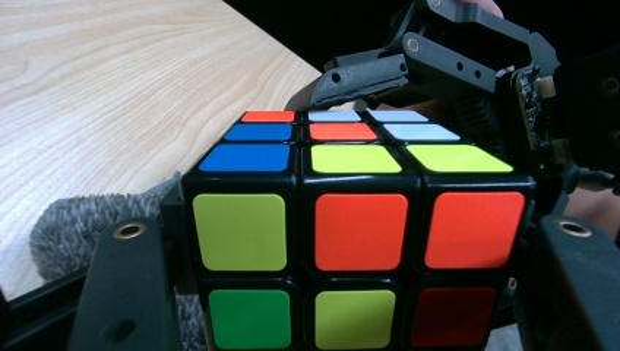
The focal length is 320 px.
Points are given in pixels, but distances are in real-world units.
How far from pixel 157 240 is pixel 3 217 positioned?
5.24 inches

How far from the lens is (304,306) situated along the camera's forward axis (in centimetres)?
7.3

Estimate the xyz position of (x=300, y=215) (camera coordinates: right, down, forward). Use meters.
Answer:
(-0.002, 0.008, 0.065)

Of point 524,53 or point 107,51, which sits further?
point 107,51

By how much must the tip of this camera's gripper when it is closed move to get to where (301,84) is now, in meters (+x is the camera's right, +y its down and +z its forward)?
(-0.020, -0.120, 0.297)

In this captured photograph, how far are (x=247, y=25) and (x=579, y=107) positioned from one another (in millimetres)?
403

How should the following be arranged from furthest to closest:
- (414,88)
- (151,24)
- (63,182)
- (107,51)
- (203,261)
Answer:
(151,24) → (107,51) → (63,182) → (414,88) → (203,261)

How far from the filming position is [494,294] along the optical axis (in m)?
0.072

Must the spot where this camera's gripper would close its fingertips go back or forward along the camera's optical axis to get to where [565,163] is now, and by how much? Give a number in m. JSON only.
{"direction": "forward", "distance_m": 0.030}

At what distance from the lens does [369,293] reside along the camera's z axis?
0.071 m

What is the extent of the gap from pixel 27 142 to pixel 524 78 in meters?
0.245

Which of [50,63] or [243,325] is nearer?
[243,325]

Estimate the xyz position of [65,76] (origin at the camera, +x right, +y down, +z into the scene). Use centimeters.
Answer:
(-16.5, -6.7, 21.2)

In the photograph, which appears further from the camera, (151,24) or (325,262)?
(151,24)

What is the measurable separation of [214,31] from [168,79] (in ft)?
0.433

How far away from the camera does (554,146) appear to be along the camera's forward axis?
131 millimetres

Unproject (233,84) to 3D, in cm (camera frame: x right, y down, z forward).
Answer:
(-7.8, -9.3, 32.0)

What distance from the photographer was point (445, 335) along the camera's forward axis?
2.85 inches

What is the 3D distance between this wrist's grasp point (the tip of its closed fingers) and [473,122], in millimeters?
70

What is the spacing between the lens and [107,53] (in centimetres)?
24.9

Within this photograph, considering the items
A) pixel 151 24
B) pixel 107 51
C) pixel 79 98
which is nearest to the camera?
pixel 79 98

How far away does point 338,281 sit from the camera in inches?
2.76

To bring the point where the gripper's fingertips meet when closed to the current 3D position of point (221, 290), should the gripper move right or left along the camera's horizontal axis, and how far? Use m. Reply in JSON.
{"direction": "left", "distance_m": 0.030}

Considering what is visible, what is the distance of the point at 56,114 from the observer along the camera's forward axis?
0.191 meters

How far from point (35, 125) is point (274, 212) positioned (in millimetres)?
194

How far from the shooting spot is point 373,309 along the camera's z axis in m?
0.072

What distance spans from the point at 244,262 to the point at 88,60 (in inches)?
9.67
